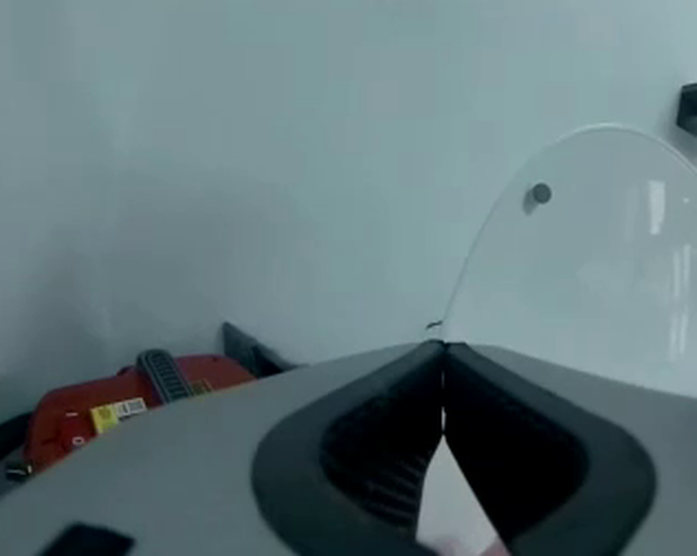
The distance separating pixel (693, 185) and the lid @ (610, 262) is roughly 14.3 centimetres.
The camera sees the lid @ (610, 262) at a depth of 22.5 centimetres.
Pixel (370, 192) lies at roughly 53.4 centimetres from the camera.
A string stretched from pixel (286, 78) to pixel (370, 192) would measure 23.7 centimetres.
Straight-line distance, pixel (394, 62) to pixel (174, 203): 44.7 centimetres.
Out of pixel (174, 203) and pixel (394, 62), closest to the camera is pixel (394, 62).
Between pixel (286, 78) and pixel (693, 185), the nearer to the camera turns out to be pixel (693, 185).
